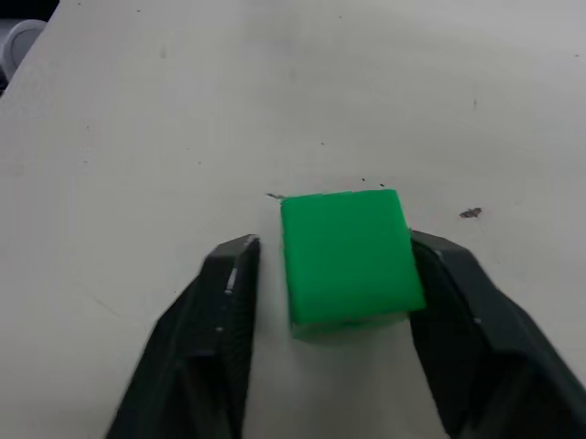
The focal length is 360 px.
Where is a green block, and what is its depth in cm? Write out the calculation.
Position in the image: (351, 270)
Endpoints: (286, 268), (411, 248)
Size in pixels = sqrt((411 - 286)^2 + (268 - 248)^2) = 127 px
Actual size ≈ 2.7 cm
Distance = focal length * actual size / size in pixels = 360 * 2.7 / 127 = 7.7 cm
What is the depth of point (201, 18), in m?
0.14
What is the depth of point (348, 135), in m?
0.12
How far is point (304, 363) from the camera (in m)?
0.09
